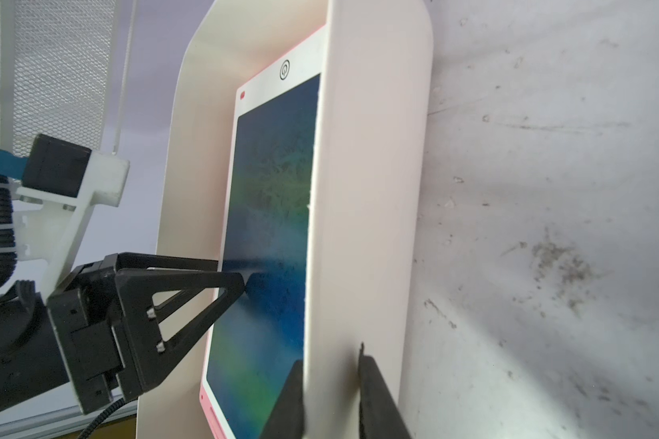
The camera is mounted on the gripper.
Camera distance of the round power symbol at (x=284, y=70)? 18.4 centimetres
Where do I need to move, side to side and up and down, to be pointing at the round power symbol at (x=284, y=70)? left: 3.3 centimetres; up: 9.2 centimetres
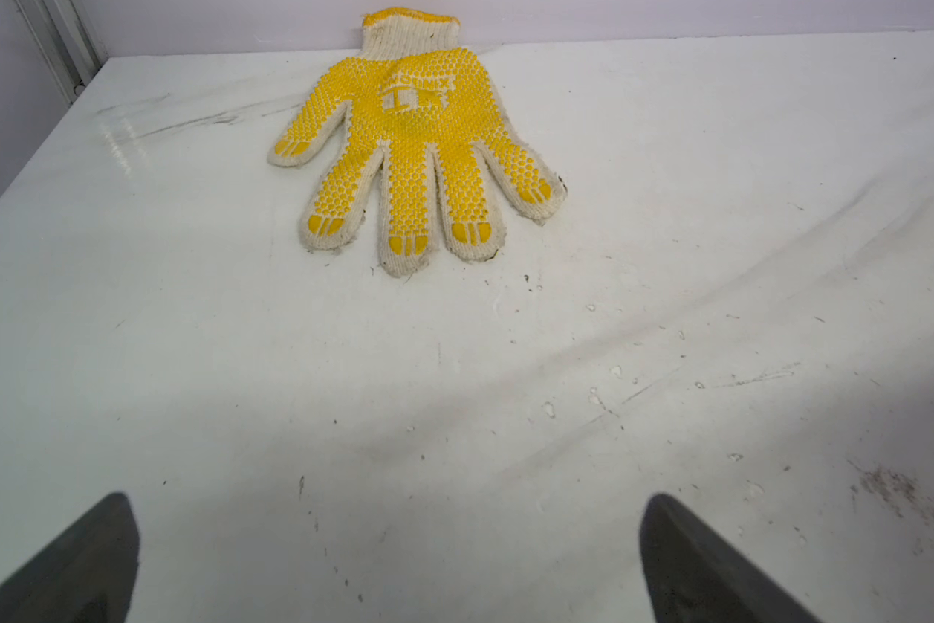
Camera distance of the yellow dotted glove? 29.9 centimetres
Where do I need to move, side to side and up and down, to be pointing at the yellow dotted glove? right: 1.3 centimetres; up: 0.3 centimetres
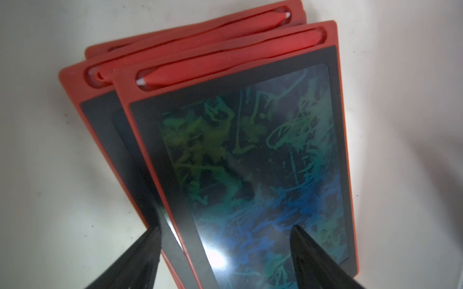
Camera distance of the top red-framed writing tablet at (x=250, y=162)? 10.7 centimetres
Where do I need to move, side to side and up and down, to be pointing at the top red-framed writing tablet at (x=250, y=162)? right: 1.4 centimetres; up: 2.9 centimetres
